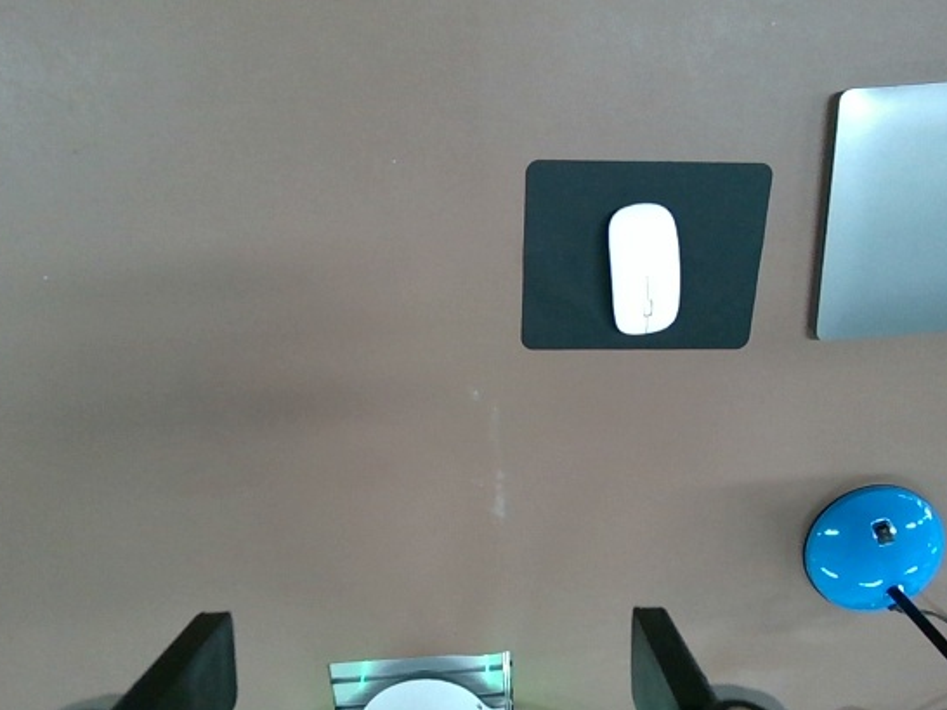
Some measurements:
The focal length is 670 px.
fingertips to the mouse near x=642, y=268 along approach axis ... 16.0 in
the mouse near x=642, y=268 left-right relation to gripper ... Right
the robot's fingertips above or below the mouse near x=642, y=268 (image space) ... Below
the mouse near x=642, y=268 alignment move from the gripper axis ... 5.7 in to the right, 4.3 in up
